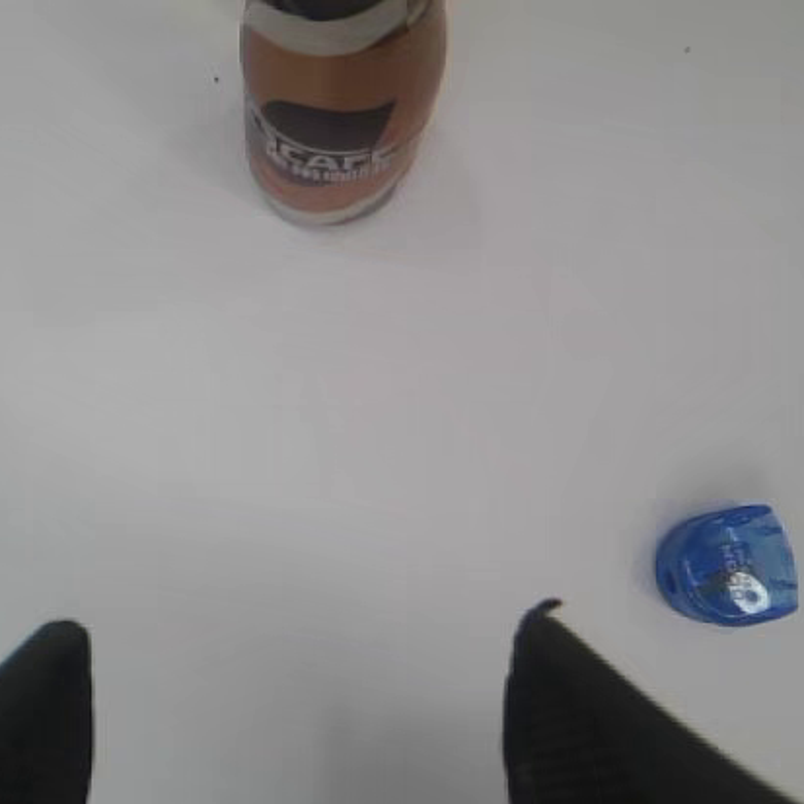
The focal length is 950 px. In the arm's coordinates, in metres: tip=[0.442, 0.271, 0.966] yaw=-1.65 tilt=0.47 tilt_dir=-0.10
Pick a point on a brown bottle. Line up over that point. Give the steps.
Brown bottle: at (341, 73)
Going straight down, the gripper lands at: (284, 594)
Gap right in the image ~ 0.012 m
Gap up in the image ~ 0.133 m
Image right, in the arm's axes = (cos(yaw), sin(yaw)) = (cos(-1.65), sin(-1.65)) = (-0.079, -0.997)
Image up, in the arm's axes = (-sin(yaw), cos(yaw)) = (0.997, -0.079)
Move = gap right * image right + gap up * image up = 0.012 * (-0.079, -0.997) + 0.133 * (0.997, -0.079) = (0.132, -0.022) m
Goal = tip + move = (0.442, 0.271) + (0.132, -0.022) = (0.574, 0.249) m
Distance to move = sqrt(0.132**2 + (-0.022)**2) = 0.134 m
Lined up to begin with (within 0.02 m)? 0.134 >= 0.02, so no
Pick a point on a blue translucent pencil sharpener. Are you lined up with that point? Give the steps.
Blue translucent pencil sharpener: at (725, 569)
Going straight down, the gripper lands at: (284, 594)
Gap right in the image ~ 0.139 m
Gap up in the image ~ 0.011 m
Image right, in the arm's axes = (cos(yaw), sin(yaw)) = (cos(-1.65), sin(-1.65)) = (-0.079, -0.997)
Image up, in the arm's axes = (-sin(yaw), cos(yaw)) = (0.997, -0.079)
Move = gap right * image right + gap up * image up = 0.139 * (-0.079, -0.997) + 0.011 * (0.997, -0.079) = (0.000, -0.139) m
Goal = tip + move = (0.442, 0.271) + (0.000, -0.139) = (0.442, 0.132) m
Distance to move = sqrt(0.000**2 + (-0.139)**2) = 0.139 m
Lined up (within 0.02 m)? 0.139 >= 0.02, so no
